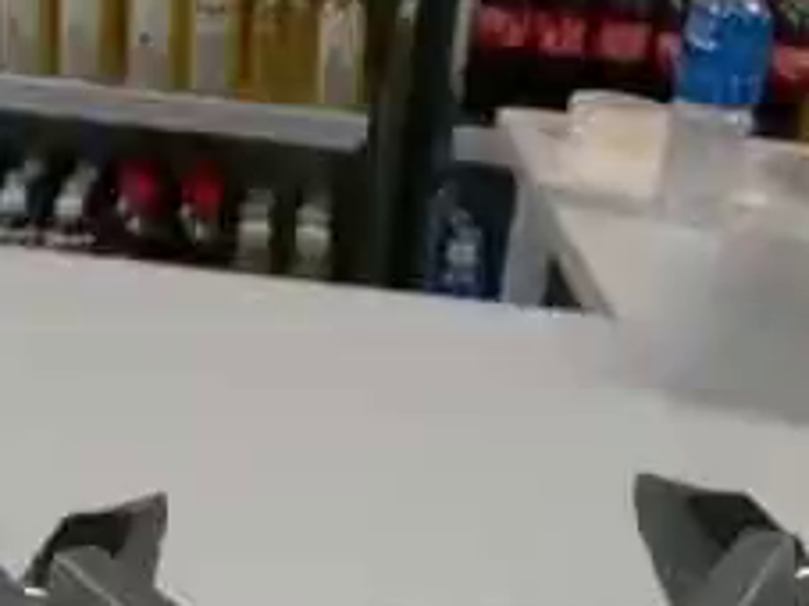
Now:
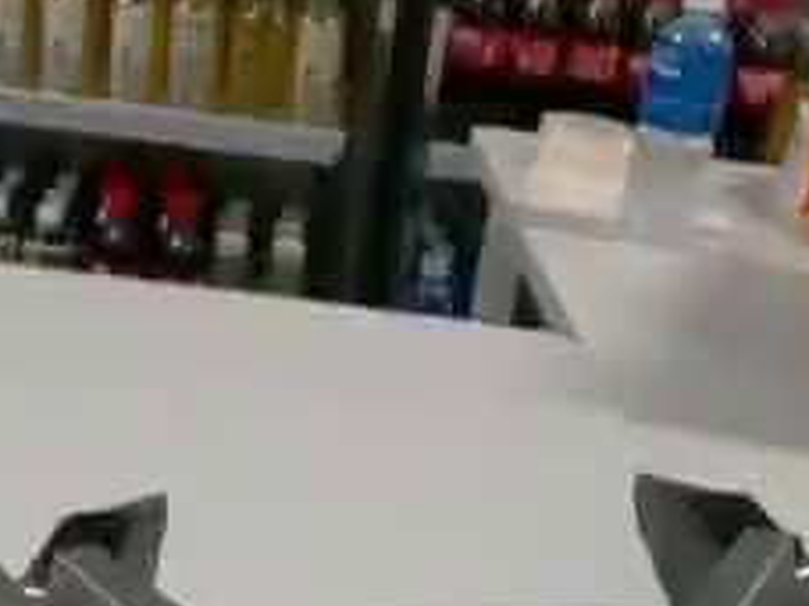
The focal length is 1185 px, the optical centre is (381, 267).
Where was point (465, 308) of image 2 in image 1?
[494, 292]
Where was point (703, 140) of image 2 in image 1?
[741, 115]
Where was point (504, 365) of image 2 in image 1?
[534, 349]
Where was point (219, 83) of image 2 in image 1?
[240, 70]
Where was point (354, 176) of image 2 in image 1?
[379, 162]
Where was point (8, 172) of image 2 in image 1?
[28, 164]
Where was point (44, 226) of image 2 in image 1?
[64, 217]
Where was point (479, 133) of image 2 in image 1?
[506, 115]
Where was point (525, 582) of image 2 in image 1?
[576, 576]
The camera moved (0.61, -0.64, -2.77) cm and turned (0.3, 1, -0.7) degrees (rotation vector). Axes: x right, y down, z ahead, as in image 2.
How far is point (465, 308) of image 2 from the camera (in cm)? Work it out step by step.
Match in image 1: (494, 292)
Lens distortion: small
Corrected for the turn = (494, 292) rotated by (-0.3, -1, 0.7) degrees = (473, 299)
Shift in y = 299 − 308 = -9 px, too small to triangulate
Estimated depth ≈ 147.2 cm
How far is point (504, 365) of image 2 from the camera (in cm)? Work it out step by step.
Match in image 1: (534, 349)
Lens distortion: small
Corrected for the turn = (534, 349) rotated by (-0.3, -1, 0.7) degrees = (512, 357)
Shift in x = 512 − 504 = 8 px, too small to triangulate
Estimated depth ≈ 65.9 cm
